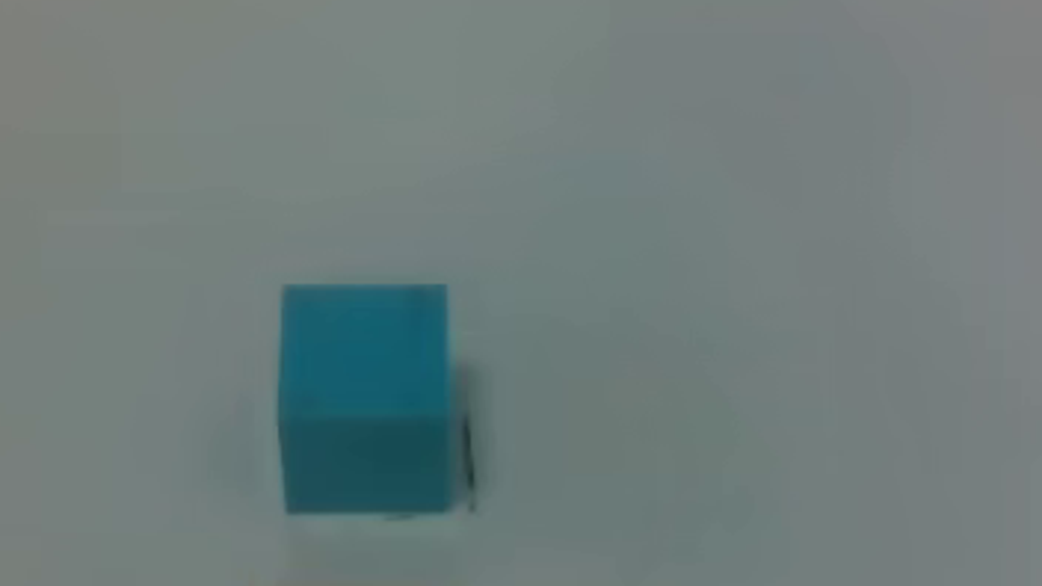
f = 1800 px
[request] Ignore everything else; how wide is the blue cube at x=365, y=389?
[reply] 1.5 inches
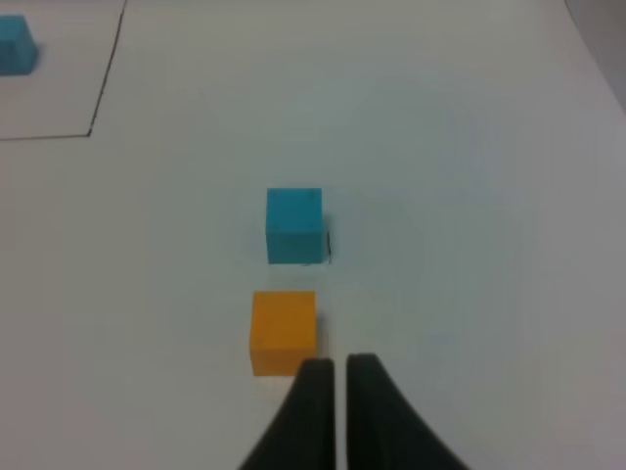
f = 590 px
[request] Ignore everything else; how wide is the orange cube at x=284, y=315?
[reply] 1.6 inches
